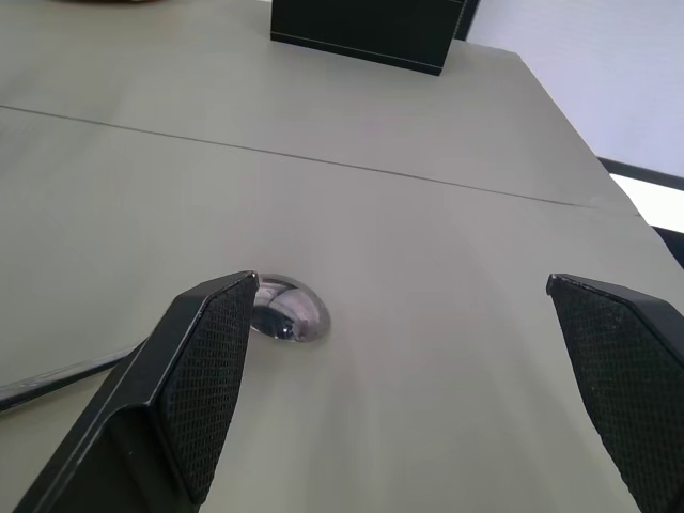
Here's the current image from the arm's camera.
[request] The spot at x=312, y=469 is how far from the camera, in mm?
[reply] Somewhere near 135 mm.
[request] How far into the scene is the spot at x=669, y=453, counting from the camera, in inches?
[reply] It's 2.5 in away.
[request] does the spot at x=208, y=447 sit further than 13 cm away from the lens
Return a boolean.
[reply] false
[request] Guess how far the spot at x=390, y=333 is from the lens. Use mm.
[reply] Depth: 186 mm.
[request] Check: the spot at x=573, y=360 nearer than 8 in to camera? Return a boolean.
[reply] true
